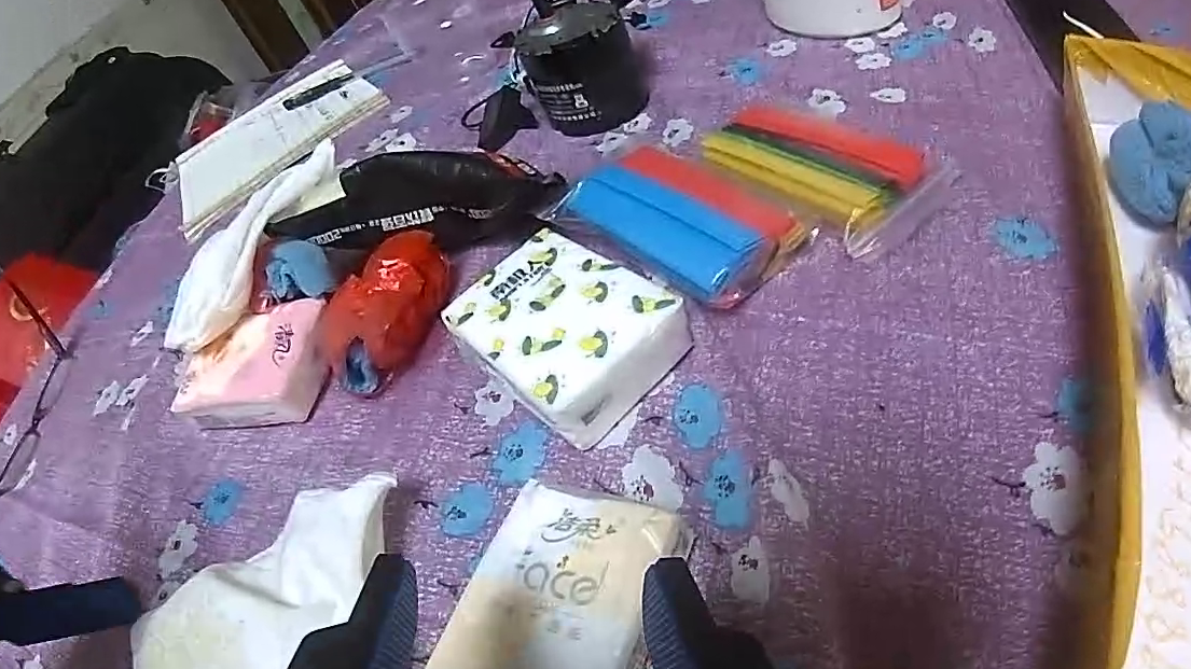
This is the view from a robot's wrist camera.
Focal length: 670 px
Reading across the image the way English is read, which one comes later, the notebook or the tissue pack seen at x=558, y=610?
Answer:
The tissue pack.
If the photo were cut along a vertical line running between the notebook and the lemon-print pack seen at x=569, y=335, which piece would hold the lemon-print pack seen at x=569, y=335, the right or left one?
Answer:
Right.
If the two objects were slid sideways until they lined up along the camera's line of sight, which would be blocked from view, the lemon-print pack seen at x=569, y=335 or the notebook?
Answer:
The notebook.
